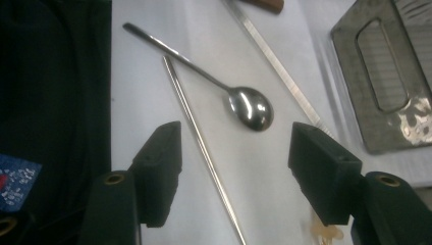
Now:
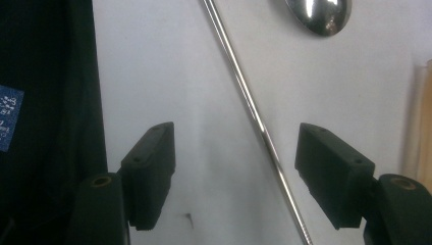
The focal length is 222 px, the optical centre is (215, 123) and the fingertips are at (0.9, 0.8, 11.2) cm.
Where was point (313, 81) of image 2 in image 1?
[254, 159]
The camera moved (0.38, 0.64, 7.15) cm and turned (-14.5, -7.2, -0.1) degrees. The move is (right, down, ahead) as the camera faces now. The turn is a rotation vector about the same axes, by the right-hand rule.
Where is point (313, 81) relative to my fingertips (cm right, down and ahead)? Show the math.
Match in image 1: (254, 159)
Lens distortion: small
Corrected for the turn = (254, 159) rotated by (14.5, 7.2, 0.1) degrees = (283, 103)
Shift in x = 283 - 313 = -30 px
Pixels from centre = 283 - 215 = 68 px
Depth = (focal length × move right - pixels from centre × move ahead) / shift = (222 × 0.38 - 68 × 7.15) / (-30) = (84.36 - 486.2) / (-30) = -401.84 / (-30) = 13.4 cm
Right of the camera = (x - centre x) × depth / focal length = (313 - 215) × 13.4 / 222 = 5.9 cm
Down from the camera = (y - centre y) × depth / focal length = (81 - 123) × 13.4 / 222 = -2.5 cm
From the fingertips = (right, down, depth) - fingertips = (5.9, -2.5, 13.4) - (0.9, 0.8, 11.2) = (5.0, -3.3, 2.2) cm
Between the fingers? no
